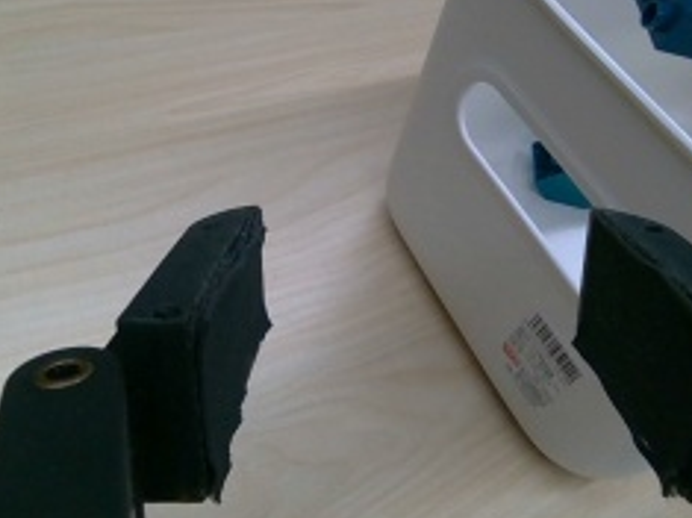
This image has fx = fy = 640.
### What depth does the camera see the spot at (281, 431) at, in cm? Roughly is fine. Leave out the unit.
24

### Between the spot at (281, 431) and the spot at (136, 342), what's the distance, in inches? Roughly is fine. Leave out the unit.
7

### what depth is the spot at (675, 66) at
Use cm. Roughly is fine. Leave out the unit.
35

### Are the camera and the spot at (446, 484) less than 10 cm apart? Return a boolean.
False

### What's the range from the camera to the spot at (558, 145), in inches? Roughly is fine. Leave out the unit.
7

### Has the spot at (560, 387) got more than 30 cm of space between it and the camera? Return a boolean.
False

